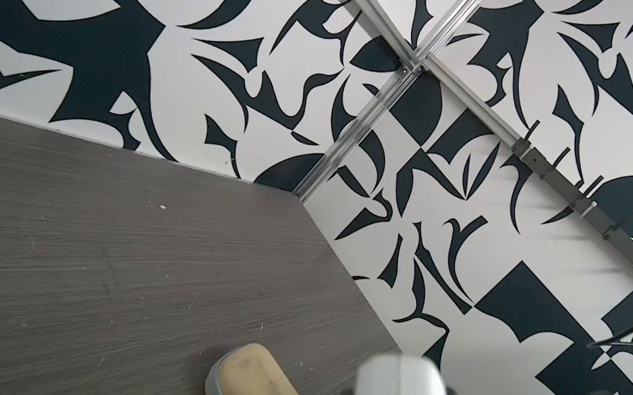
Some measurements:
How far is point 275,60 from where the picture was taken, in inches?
28.2
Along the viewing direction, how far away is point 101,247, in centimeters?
47.9
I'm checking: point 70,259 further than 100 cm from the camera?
No
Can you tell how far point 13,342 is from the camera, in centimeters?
35.6
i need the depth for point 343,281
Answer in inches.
31.8
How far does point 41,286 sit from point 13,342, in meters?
0.058
